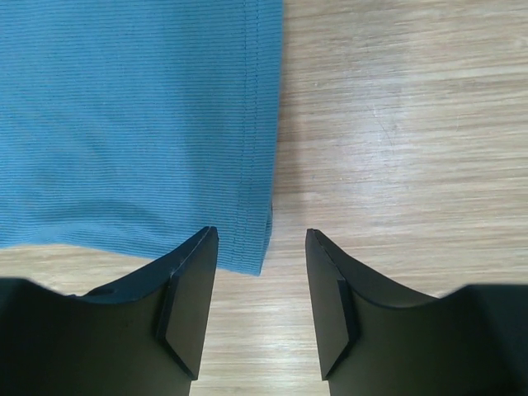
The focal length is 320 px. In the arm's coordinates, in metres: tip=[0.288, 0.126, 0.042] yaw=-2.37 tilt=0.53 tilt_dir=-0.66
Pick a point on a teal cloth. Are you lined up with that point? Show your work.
Teal cloth: at (140, 103)
Going straight down, the gripper lands at: (264, 214)
Offset right in the picture ≈ -0.062 m
Offset up in the picture ≈ 0.057 m
Picture right, in the arm's axes = (cos(yaw), sin(yaw)) = (cos(-2.37), sin(-2.37)) = (-0.717, -0.697)
Picture up, in the arm's axes = (-sin(yaw), cos(yaw)) = (0.697, -0.717)
Move = offset right × picture right + offset up × picture up = -0.062 × (-0.717, -0.697) + 0.057 × (0.697, -0.717) = (0.084, 0.002) m
Target = tip + move = (0.288, 0.126) + (0.084, 0.002) = (0.372, 0.128) m
Length of the move = √(0.084² + 0.002²) = 0.084 m
Lined up (within 0.02 m)? 0.084 ≥ 0.02, so no
